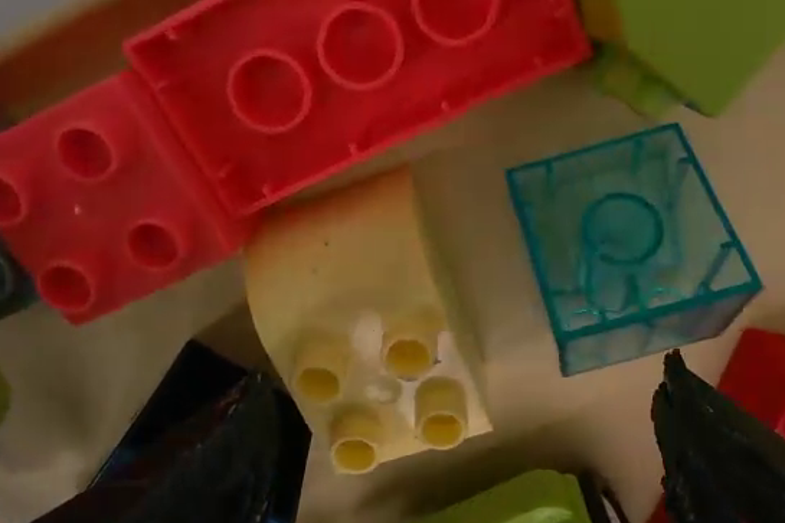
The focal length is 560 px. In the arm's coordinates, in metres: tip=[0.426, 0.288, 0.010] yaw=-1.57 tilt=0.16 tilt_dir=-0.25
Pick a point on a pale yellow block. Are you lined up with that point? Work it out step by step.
Pale yellow block: pixel (365, 309)
Going straight down, the gripper lands at: (456, 371)
Gap right in the image ≈ -0.016 m
Gap up in the image ≈ 0.014 m
Image right, in the arm's axes = (cos(yaw), sin(yaw)) = (cos(-1.57), sin(-1.57)) = (0.001, -1.000)
Image up, in the arm's axes = (-sin(yaw), cos(yaw)) = (1.000, 0.001)
Move = gap right × image right + gap up × image up = -0.016 × (0.001, -1.000) + 0.014 × (1.000, 0.001) = (0.014, 0.016) m
Target = tip + move = (0.426, 0.288) + (0.014, 0.016) = (0.440, 0.304) m
Distance to move = √(0.014² + 0.016²) = 0.021 m
Lined up (within 0.02 m)? 0.021 ≥ 0.02, so no
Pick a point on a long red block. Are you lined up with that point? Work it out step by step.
Long red block: pixel (360, 42)
Going straight down, the gripper lands at: (456, 371)
Gap right in the image ≈ -0.015 m
Gap up in the image ≈ 0.058 m
Image right, in the arm's axes = (cos(yaw), sin(yaw)) = (cos(-1.57), sin(-1.57)) = (0.001, -1.000)
Image up, in the arm's axes = (-sin(yaw), cos(yaw)) = (1.000, 0.001)
Move = gap right × image right + gap up × image up = -0.015 × (0.001, -1.000) + 0.058 × (1.000, 0.001) = (0.058, 0.015) m
Target = tip + move = (0.426, 0.288) + (0.058, 0.015) = (0.484, 0.303) m
Distance to move = √(0.058² + 0.015²) = 0.060 m
Lined up (within 0.02 m)? 0.060 ≥ 0.02, so no
